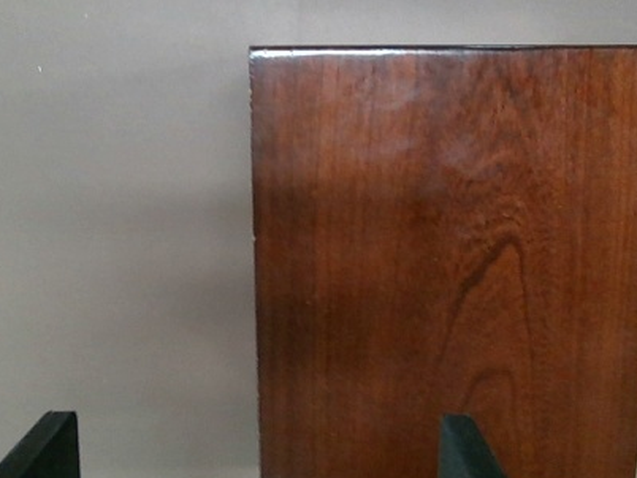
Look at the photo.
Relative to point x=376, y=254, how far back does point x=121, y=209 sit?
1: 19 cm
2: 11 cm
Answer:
1: 19 cm
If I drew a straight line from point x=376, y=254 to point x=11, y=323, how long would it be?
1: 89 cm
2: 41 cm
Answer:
2: 41 cm
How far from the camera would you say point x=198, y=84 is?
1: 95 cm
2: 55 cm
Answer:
2: 55 cm
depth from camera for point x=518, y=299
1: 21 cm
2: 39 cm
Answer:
2: 39 cm
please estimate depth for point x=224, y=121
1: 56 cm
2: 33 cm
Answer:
1: 56 cm
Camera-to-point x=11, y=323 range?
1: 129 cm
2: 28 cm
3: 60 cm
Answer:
3: 60 cm
